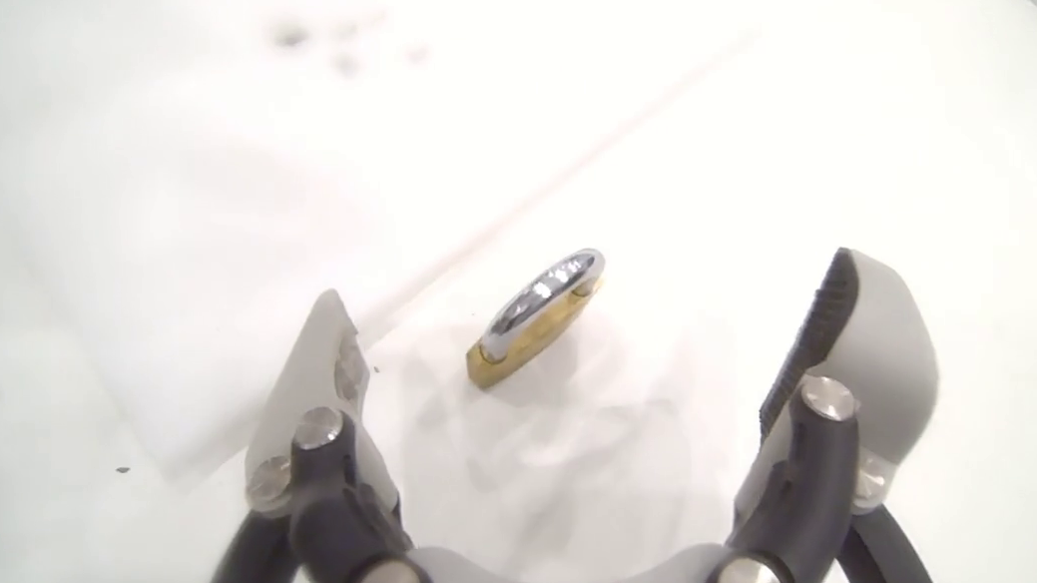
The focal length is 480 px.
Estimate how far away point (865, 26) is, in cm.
26.0
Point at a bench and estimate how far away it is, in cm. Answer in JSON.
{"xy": [854, 67], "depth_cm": 24.5}
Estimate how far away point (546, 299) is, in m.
0.131
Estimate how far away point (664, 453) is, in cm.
16.1
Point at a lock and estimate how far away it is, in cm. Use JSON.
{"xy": [539, 318], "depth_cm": 13.4}
